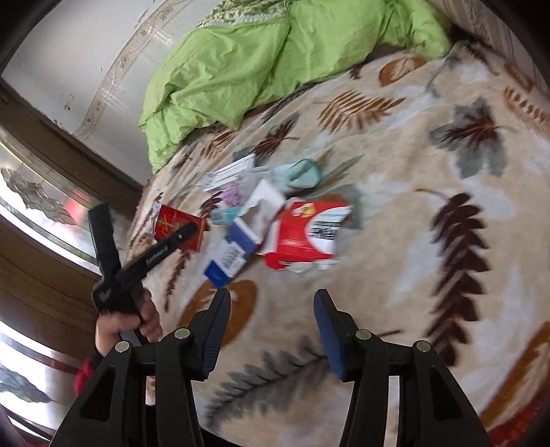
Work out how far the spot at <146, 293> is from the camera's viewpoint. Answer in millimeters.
222 millimeters
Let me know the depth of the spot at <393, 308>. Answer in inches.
5.7 inches
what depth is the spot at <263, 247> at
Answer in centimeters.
22.3 centimeters
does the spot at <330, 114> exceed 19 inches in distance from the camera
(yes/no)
No
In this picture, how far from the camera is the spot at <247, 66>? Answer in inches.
15.2 inches
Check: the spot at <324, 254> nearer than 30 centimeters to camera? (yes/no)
Yes
